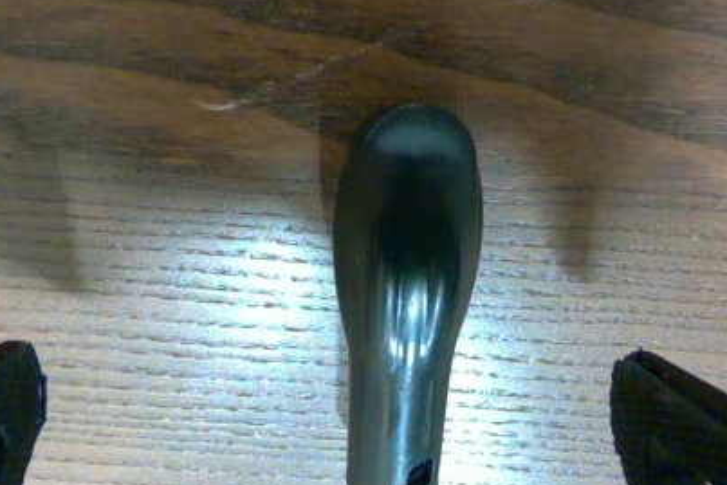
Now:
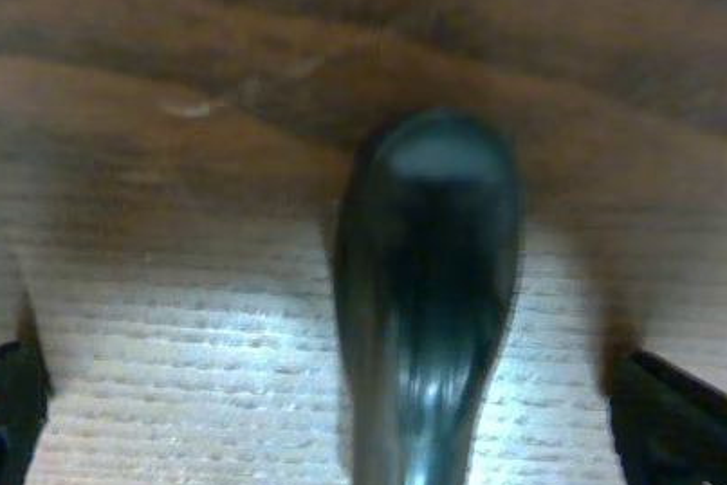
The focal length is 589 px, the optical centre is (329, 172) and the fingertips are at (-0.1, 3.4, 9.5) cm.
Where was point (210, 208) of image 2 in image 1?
[233, 187]
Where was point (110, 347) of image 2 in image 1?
[146, 307]
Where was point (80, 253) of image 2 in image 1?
[124, 225]
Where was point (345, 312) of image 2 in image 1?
[343, 277]
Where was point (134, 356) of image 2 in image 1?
[165, 315]
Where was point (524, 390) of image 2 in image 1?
[495, 346]
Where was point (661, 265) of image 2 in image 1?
[603, 236]
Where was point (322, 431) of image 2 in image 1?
[324, 384]
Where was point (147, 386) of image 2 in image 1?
[175, 343]
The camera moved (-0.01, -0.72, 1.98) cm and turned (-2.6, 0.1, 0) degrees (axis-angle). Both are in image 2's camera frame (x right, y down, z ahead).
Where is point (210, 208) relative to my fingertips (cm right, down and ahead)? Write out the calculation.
Same point in image 1: (233, 187)
Lens distortion: small
Corrected for the turn = (233, 187) rotated by (2.6, -0.1, 0) degrees = (232, 160)
Shift in y = 160 - 208 = -48 px
Pixels from centre = 160 - 172 = -12 px
Depth = (focal length * move down - pixels from centre * move ahead) / shift = (589 * (-0.72) - (-12) * 1.98) / (-48) = (-424.08 - (-23.76)) / (-48) = -400.32 / (-48) = 8.3 cm
Right of the camera = (x - centre x) * depth / focal length = (210 - 329) * 8.3 / 589 = -1.7 cm
Down from the camera = (y - centre y) * depth / focal length = (208 - 172) * 8.3 / 589 = 0.5 cm
Offset = (right, down, depth) - fingertips = (-1.7, 0.5, 8.3) - (-0.1, 3.4, 9.5) = (-1.6, -2.9, -1.2) cm
If I closed now, would that point be between the fingertips? no
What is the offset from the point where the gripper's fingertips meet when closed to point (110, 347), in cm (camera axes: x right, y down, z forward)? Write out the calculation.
Same point in image 1: (146, 307)
Lens distortion: small
Corrected for the turn = (146, 307) rotated by (2.6, -0.1, 0) degrees = (147, 279)
Shift in y = 279 - 347 = -68 px
Pixels from centre = 279 - 172 = 107 px
Depth = (focal length * move down - pixels from centre * move ahead) / shift = (589 * (-0.72) - 107 * 1.98) / (-68) = (-424.08 - 211.86) / (-68) = -635.94 / (-68) = 9.4 cm
Right of the camera = (x - centre x) * depth / focal length = (110 - 329) * 9.4 / 589 = -3.5 cm
Down from the camera = (y - centre y) * depth / focal length = (347 - 172) * 9.4 / 589 = 2.8 cm
Offset = (right, down, depth) - fingertips = (-3.5, 2.8, 9.4) - (-0.1, 3.4, 9.5) = (-3.4, -0.6, -0.1) cm
If I closed now, would that point be between the fingertips? maybe
